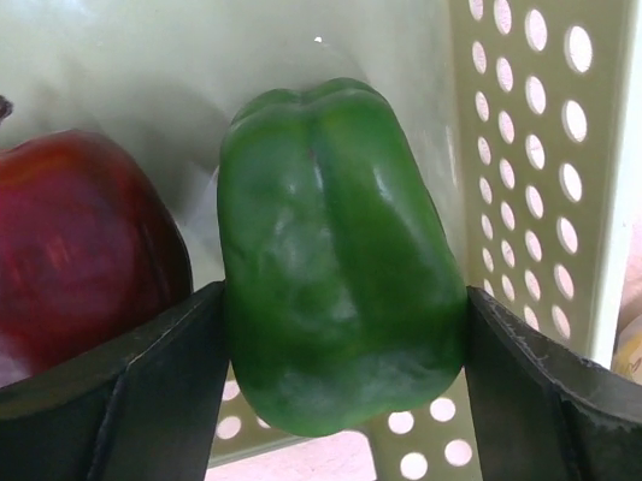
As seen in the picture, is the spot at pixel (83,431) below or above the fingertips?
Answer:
below
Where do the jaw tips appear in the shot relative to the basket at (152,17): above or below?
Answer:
below
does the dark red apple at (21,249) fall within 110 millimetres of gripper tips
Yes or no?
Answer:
yes
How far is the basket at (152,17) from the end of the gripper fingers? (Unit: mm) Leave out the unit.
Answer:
94
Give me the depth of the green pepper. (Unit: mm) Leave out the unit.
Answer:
122
